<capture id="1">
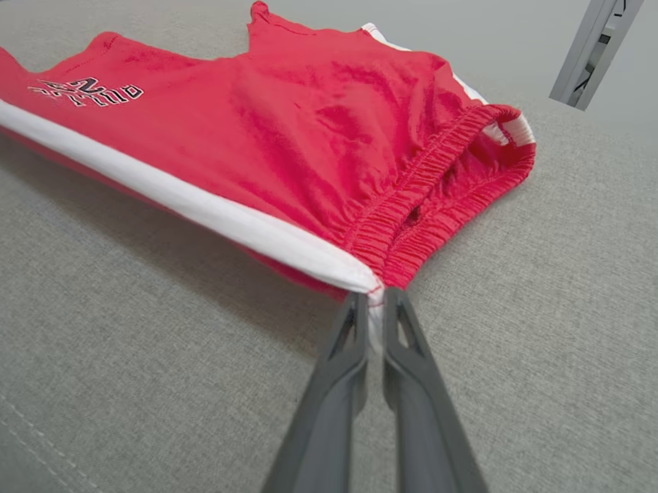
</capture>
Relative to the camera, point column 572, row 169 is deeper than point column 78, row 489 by 122 mm.
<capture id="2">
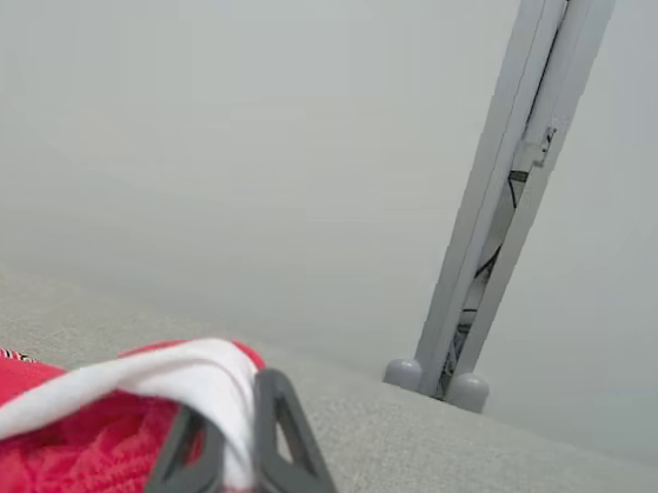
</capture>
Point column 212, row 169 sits 658 mm from the camera.
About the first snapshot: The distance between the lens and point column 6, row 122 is 186 mm.
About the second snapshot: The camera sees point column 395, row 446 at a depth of 314 mm.
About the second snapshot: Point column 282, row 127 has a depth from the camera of 626 mm.
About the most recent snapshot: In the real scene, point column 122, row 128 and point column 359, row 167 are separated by 278 mm, point to point.
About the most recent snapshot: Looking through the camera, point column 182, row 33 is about 622 mm away.
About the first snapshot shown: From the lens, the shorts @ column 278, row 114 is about 231 mm away.
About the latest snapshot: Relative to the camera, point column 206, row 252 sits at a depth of 689 mm.
